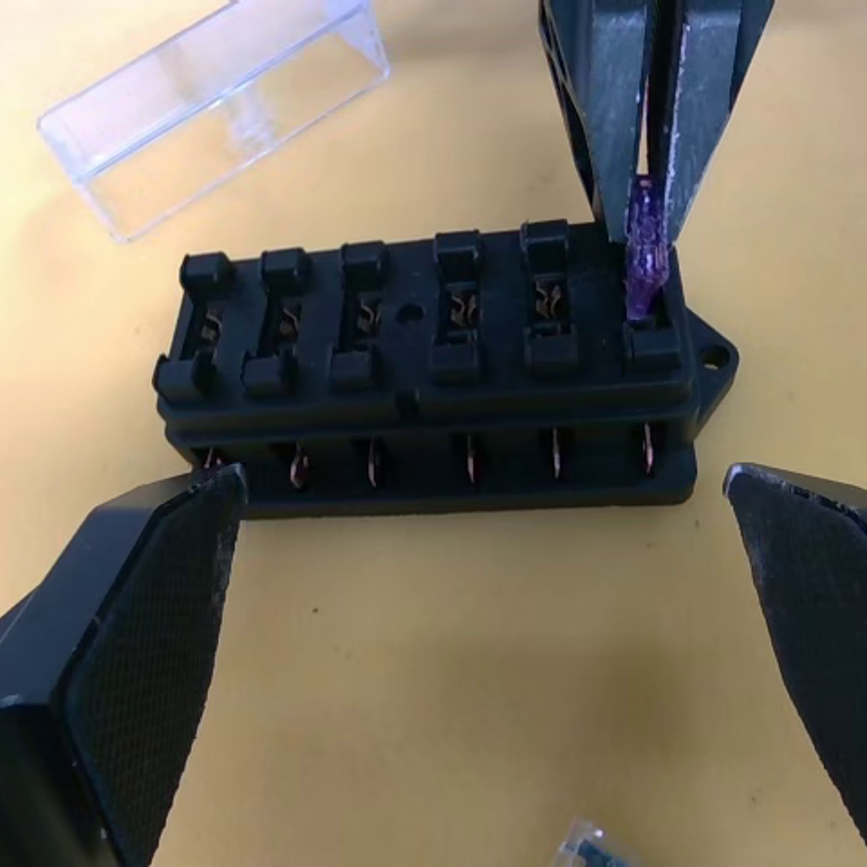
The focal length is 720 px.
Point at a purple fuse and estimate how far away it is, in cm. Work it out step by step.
Pixel: (645, 279)
Edge pixels: (646, 177), (646, 315)
Apparent size = 315 − 177 = 138 px
True size ≈ 2.2 cm
Distance from the camera = focal length × true size / apparent size = 720 × 2.2 / 138 = 11.5 cm
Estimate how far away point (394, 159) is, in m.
0.190
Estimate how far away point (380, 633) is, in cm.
12.9
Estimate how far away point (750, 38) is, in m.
0.102
